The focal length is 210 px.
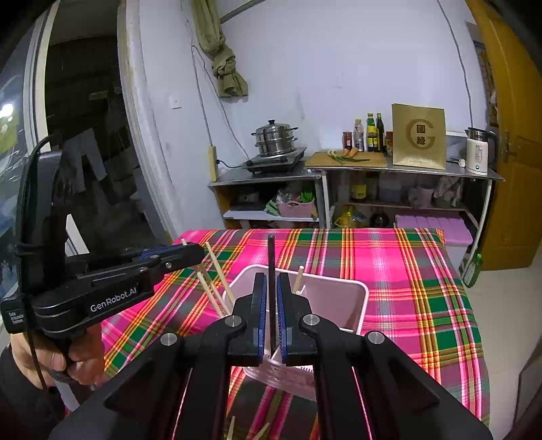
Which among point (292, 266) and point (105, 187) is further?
point (105, 187)

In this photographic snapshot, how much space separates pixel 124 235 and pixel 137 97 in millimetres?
2361

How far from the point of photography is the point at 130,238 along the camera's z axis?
2400mm

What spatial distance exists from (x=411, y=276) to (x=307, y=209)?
87.0cm

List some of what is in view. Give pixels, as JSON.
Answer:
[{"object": "black chopstick", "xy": [271, 267]}]

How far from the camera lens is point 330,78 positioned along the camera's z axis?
108.9 cm

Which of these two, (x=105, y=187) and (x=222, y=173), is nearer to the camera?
(x=222, y=173)

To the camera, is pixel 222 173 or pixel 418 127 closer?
pixel 418 127

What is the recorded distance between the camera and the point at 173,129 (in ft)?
3.343

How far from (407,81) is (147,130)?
1.620 m

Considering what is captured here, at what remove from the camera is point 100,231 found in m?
2.285

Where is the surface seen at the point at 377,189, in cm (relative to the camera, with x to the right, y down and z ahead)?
(71.4, -25.0, 124.4)

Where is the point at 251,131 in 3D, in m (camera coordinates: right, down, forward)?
(-0.141, -0.754, 1.520)

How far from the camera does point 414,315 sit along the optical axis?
0.851 ft

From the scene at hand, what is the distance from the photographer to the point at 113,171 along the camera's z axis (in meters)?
2.249

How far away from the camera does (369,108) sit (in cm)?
109.7

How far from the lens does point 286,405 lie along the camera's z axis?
0.195 metres

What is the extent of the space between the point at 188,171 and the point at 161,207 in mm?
285
